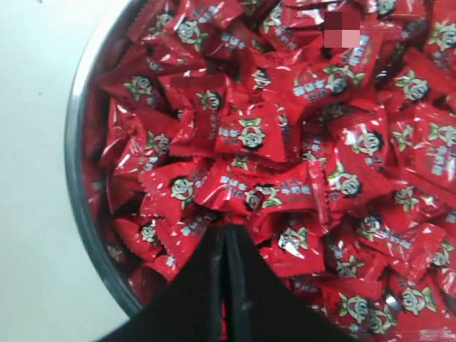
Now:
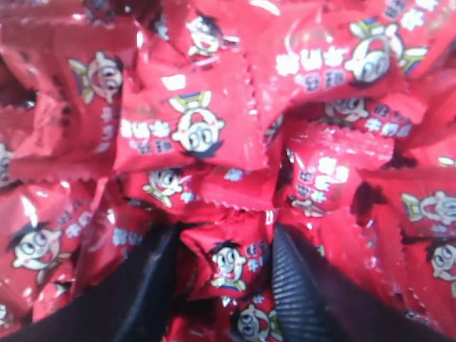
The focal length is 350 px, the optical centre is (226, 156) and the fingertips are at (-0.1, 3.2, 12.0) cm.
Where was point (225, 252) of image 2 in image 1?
[266, 188]
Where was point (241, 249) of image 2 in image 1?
[276, 186]
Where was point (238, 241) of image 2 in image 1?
[273, 183]
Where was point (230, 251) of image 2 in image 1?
[268, 188]
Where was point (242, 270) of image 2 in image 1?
[277, 194]
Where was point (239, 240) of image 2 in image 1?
[274, 182]
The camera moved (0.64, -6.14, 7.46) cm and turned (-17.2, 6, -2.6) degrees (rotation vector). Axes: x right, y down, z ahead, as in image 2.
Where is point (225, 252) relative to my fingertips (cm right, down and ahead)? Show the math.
In image 1: (266, 188)
Lens distortion: small
With the camera's turn undone = (266, 188) rotated by (17.2, -6, 2.6) degrees = (230, 83)
Parallax in y = 83 - 252 = -169 px
Pixels from centre = 83 - 156 = -73 px
Depth = (focal length * move down - pixels from centre * move ahead) / parallax = (350 * (-6.14) - (-73) * 7.46) / (-169) = (-2149 - (-544.58)) / (-169) = -1604.42 / (-169) = 9.5 cm
Right of the camera = (x - centre x) * depth / focal length = (225 - 226) * 9.5 / 350 = 0.0 cm
Down from the camera = (y - centre y) * depth / focal length = (252 - 156) * 9.5 / 350 = 2.6 cm
Offset = (right, down, depth) - fingertips = (0.0, 2.6, 9.5) - (-0.1, 3.2, 12.0) = (0.1, -0.6, -2.5) cm
Would closing now pinch that exact spot? maybe
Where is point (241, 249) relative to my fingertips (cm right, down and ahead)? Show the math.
In image 1: (276, 186)
Lens distortion: small
With the camera's turn undone = (276, 186) rotated by (17.2, -6, 2.6) degrees = (240, 81)
Parallax in y = 81 - 249 = -168 px
Pixels from centre = 81 - 156 = -75 px
Depth = (focal length * move down - pixels from centre * move ahead) / parallax = (350 * (-6.14) - (-75) * 7.46) / (-168) = (-2149 - (-559.5)) / (-168) = -1589.5 / (-168) = 9.5 cm
Right of the camera = (x - centre x) * depth / focal length = (241 - 226) * 9.5 / 350 = 0.4 cm
Down from the camera = (y - centre y) * depth / focal length = (249 - 156) * 9.5 / 350 = 2.5 cm
Offset = (right, down, depth) - fingertips = (0.4, 2.5, 9.5) - (-0.1, 3.2, 12.0) = (0.5, -0.7, -2.5) cm
Would closing now pinch that exact spot? maybe
